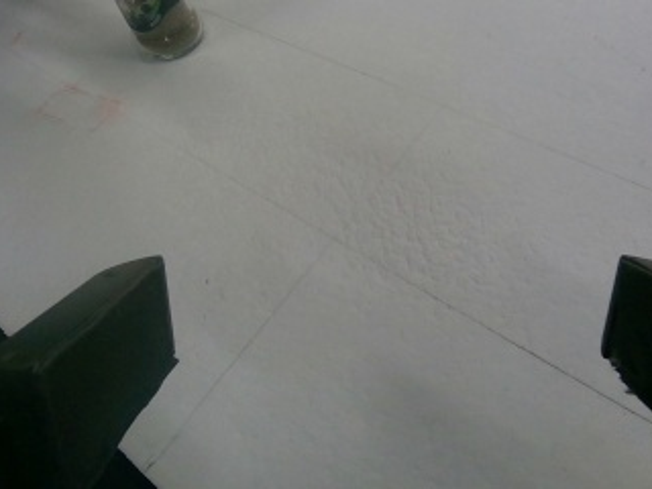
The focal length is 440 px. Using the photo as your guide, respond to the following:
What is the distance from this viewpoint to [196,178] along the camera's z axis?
216mm

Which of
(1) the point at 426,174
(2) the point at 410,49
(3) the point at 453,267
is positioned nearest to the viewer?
(3) the point at 453,267

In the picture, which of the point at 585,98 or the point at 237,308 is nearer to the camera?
the point at 237,308

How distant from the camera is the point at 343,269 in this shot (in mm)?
183

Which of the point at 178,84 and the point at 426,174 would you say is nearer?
the point at 426,174

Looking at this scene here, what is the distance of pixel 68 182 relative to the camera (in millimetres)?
225

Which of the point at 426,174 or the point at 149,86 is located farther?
the point at 149,86

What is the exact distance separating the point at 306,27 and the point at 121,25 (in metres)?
0.12

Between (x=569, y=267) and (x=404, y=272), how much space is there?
0.07 meters

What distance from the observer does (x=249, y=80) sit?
0.25 metres

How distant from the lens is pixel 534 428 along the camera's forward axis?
5.71 inches

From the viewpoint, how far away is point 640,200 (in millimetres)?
182

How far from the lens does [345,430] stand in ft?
0.50

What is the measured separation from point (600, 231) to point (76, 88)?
0.28 meters

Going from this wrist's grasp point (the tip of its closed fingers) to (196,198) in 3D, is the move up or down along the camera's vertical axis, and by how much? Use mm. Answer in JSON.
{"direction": "up", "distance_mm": 28}

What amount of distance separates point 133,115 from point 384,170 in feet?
0.46

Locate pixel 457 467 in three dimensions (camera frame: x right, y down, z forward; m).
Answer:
(0.043, 0.073, 0.143)

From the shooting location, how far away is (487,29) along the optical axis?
0.25 m

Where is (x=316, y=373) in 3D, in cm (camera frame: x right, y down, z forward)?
(-0.3, 4.8, 16.3)

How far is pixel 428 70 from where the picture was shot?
9.25 inches

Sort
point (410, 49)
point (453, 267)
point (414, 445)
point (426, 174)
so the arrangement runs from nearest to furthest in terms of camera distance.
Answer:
point (414, 445) < point (453, 267) < point (426, 174) < point (410, 49)

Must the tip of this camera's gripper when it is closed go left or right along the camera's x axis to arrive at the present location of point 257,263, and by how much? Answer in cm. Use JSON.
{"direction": "left", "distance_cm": 4.2}

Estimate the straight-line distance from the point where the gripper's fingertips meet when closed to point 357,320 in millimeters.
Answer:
64

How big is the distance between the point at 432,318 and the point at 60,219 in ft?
0.58

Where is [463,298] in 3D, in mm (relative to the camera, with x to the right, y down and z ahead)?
(54, 21, 170)

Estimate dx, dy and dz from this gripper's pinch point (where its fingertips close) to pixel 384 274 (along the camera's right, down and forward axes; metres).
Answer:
(0.010, 0.006, 0.067)
